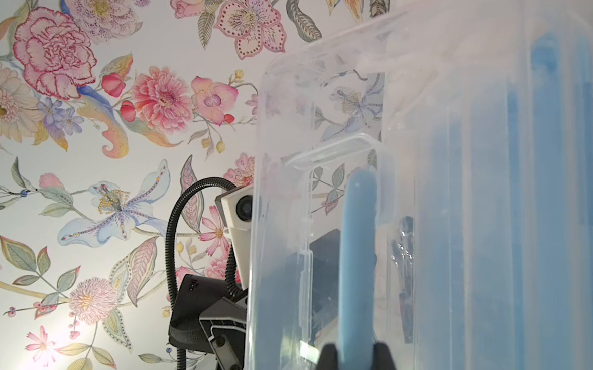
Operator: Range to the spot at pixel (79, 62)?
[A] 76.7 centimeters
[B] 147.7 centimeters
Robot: [A]
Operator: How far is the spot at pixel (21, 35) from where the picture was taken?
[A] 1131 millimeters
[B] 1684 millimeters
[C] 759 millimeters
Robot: [C]
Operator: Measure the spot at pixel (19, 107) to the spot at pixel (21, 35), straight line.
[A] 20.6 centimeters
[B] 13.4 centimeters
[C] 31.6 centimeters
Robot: [B]
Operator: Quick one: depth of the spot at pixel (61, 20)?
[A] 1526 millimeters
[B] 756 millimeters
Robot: [B]
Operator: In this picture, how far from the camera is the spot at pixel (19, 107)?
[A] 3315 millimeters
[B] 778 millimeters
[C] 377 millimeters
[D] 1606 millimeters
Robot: [B]
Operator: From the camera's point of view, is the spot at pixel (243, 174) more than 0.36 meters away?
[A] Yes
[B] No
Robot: [A]
